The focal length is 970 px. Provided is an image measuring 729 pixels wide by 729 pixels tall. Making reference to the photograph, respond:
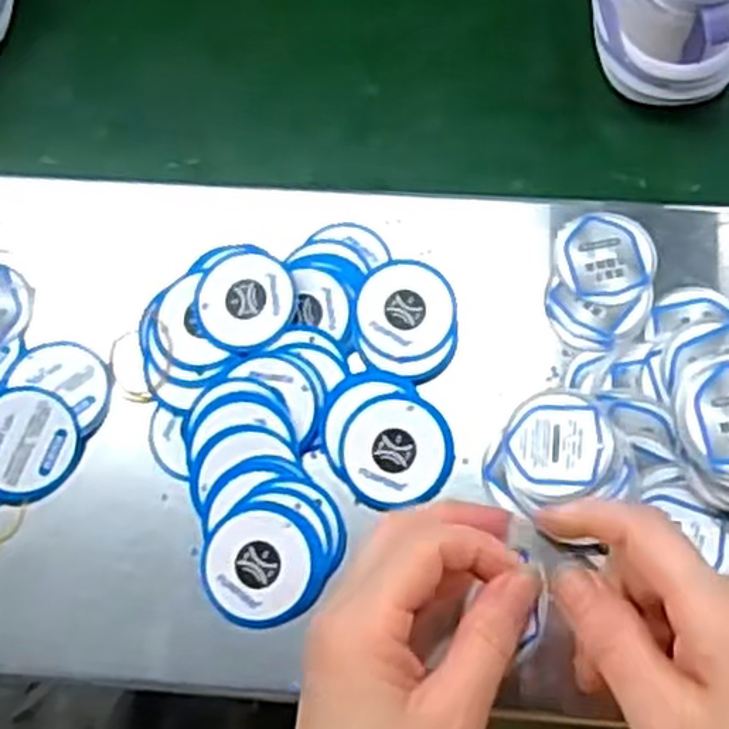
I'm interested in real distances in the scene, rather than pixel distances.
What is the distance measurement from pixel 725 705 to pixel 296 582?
0.622 feet

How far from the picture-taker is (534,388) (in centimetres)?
44.7

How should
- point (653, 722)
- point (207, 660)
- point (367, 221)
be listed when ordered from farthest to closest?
point (367, 221) > point (207, 660) > point (653, 722)

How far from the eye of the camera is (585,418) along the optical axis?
0.427 meters

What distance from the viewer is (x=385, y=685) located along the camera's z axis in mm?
314

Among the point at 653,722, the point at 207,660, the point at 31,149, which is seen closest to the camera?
the point at 653,722

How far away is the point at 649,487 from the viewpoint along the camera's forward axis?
41.2 centimetres

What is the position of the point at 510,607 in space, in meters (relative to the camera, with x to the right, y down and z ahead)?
(0.050, 0.082, 0.338)

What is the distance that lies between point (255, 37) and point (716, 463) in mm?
350

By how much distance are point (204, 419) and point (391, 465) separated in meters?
0.087

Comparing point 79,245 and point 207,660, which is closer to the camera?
point 207,660

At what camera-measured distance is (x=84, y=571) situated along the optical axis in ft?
1.456

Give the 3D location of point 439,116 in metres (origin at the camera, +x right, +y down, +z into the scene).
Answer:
(0.042, -0.137, 0.523)

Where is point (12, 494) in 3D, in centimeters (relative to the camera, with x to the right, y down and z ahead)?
(-15.6, 5.6, 45.1)

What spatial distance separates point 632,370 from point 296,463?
15.7cm

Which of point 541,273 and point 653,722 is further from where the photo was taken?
point 541,273

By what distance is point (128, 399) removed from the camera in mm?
465

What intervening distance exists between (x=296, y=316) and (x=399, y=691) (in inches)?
7.62

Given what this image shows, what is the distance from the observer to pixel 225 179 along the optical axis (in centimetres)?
51.8

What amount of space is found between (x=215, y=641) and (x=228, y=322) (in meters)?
0.139

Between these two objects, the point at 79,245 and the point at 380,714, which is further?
the point at 79,245

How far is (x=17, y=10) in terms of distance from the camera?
0.565 meters

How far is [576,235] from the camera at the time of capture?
46.5cm
